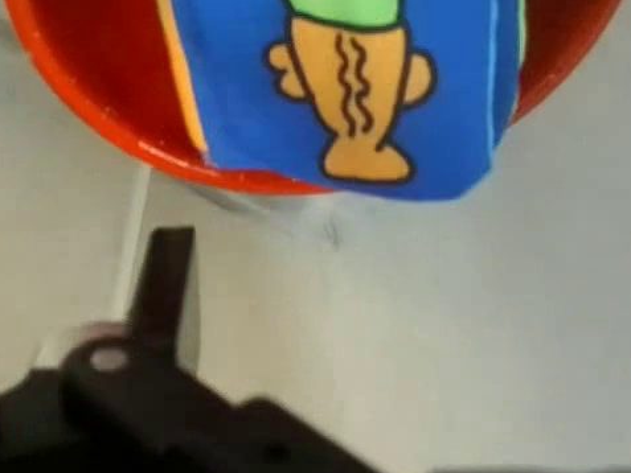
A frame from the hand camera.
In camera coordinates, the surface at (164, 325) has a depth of 12.6 cm.
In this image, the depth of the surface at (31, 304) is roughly 26.1 cm.
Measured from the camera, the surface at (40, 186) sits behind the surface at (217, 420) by 18.0 cm.
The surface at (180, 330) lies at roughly 12.7 cm from the camera.
